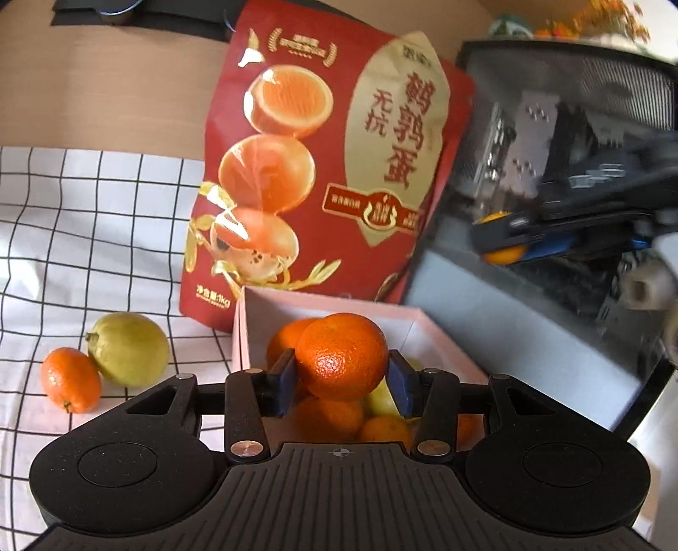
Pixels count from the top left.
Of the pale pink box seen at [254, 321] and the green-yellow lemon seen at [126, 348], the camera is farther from the pale pink box.
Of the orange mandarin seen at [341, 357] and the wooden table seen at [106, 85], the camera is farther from the wooden table.
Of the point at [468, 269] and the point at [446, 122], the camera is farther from the point at [468, 269].
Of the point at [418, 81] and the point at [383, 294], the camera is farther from the point at [383, 294].
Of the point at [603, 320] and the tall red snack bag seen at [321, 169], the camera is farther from the point at [603, 320].
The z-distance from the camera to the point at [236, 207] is eleven inches.
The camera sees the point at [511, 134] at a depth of twelve inches.
